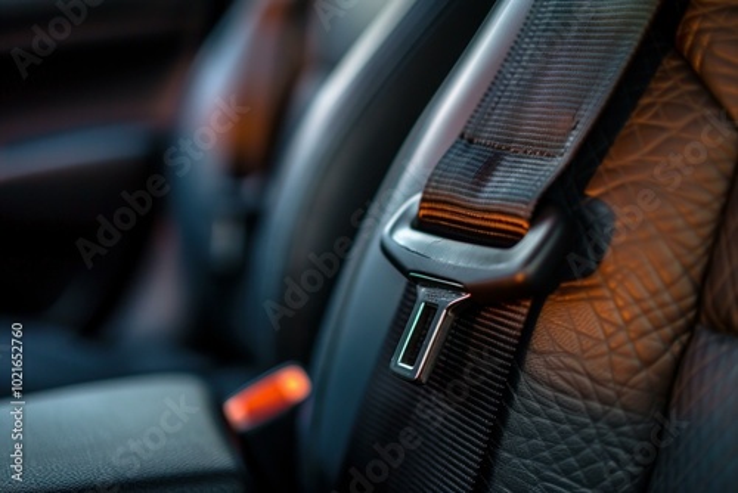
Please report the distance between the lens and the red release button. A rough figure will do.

Roughly 646 millimeters.

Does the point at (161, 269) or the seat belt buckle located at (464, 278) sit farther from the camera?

The point at (161, 269).

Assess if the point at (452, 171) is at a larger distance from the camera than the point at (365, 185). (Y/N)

N.

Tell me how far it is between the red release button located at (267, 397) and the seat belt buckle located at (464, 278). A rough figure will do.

Roughly 158 millimeters.

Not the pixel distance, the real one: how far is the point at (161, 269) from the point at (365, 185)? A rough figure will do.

Roughly 218 millimeters.

